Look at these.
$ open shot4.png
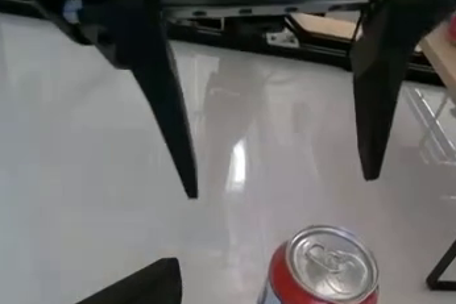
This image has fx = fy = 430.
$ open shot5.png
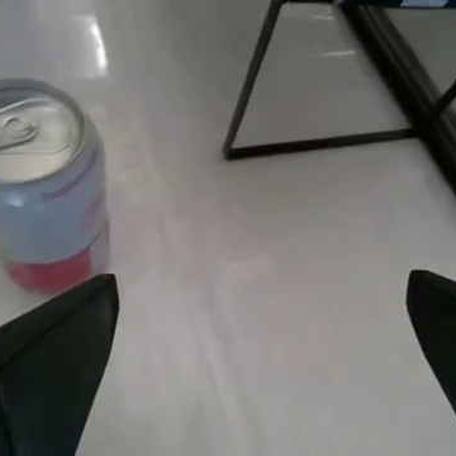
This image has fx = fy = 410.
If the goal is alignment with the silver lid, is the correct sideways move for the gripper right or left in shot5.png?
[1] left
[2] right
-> [1] left
